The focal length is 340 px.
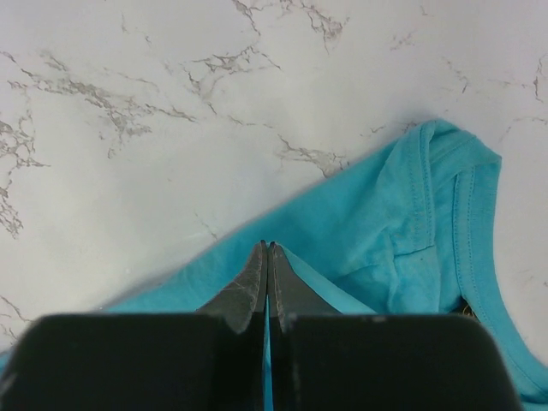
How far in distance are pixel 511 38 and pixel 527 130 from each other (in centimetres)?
5.2

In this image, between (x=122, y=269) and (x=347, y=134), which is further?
(x=122, y=269)

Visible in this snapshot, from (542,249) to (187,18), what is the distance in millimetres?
251

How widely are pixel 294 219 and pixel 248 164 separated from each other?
0.141ft

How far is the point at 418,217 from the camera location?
18.8 cm

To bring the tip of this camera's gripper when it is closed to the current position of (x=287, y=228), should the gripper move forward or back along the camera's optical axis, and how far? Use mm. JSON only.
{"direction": "forward", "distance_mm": 51}

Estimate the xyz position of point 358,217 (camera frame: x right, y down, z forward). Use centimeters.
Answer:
(4.9, 0.6, 18.9)

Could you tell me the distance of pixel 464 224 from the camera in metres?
0.196

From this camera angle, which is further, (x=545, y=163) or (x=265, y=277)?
(x=545, y=163)

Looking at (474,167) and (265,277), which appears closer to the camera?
(265,277)

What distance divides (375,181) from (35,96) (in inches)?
8.39

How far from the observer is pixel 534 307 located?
20.5 centimetres

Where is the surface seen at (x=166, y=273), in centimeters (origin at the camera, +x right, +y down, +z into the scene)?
(-6.9, 4.4, 21.8)

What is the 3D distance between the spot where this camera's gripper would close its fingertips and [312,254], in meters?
0.055

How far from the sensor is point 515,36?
182mm

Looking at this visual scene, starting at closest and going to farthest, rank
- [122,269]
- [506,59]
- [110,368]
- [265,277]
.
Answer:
[110,368]
[265,277]
[506,59]
[122,269]

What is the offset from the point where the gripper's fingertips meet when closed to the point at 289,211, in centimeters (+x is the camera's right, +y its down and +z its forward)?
(1.2, -1.8, 5.1)

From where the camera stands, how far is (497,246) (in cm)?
20.0

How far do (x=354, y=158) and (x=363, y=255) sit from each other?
5.7cm

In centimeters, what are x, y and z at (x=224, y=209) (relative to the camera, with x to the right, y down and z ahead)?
(-3.0, 0.2, 20.9)

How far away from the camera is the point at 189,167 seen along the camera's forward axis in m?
0.206

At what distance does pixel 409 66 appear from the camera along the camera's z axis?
0.188m

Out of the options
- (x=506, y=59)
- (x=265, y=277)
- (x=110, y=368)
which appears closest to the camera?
(x=110, y=368)

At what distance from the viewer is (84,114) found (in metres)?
0.205

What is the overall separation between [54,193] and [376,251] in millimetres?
205

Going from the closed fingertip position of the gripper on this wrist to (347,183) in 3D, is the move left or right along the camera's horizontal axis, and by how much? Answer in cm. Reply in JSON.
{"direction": "right", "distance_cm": 4.5}

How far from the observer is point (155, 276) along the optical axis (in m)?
0.219
